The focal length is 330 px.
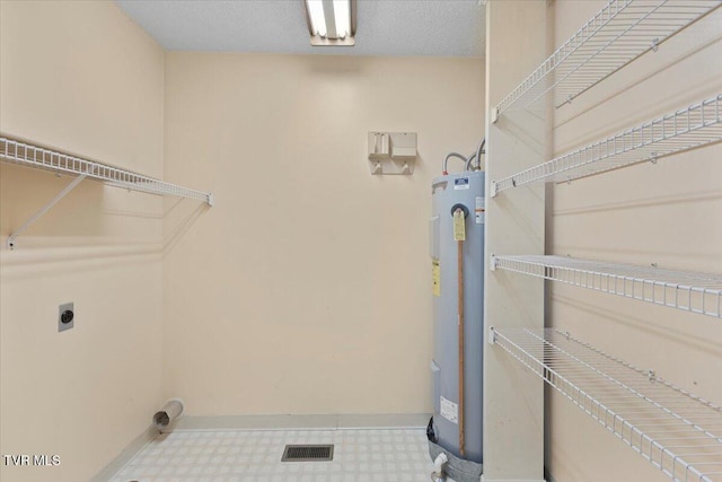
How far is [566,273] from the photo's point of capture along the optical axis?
1400mm

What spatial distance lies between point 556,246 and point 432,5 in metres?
1.36

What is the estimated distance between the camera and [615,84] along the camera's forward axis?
1.19 m

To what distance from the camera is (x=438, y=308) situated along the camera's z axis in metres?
1.80

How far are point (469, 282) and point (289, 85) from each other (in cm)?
167

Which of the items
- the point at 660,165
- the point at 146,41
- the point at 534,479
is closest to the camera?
the point at 660,165

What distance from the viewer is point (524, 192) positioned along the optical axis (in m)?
1.58

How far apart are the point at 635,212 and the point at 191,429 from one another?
254cm

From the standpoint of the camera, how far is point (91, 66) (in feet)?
5.01

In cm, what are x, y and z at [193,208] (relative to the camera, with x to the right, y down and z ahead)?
(-109, -21, 212)

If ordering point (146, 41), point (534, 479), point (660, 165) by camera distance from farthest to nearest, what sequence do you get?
point (146, 41), point (534, 479), point (660, 165)

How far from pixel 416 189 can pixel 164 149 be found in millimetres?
1654

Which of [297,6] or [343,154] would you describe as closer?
[297,6]

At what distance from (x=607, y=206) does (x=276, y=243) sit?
174 centimetres

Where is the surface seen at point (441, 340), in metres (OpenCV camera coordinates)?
(0.43, 0.53, 1.76)

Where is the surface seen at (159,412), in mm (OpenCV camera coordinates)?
(-1207, 1027, 1965)

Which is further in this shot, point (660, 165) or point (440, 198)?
point (440, 198)

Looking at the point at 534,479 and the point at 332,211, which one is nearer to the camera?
the point at 534,479

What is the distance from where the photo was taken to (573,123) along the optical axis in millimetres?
1433

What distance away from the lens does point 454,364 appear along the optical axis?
1690 millimetres

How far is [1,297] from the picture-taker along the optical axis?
117 cm

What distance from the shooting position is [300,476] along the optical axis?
1.65m

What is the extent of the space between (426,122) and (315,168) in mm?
792
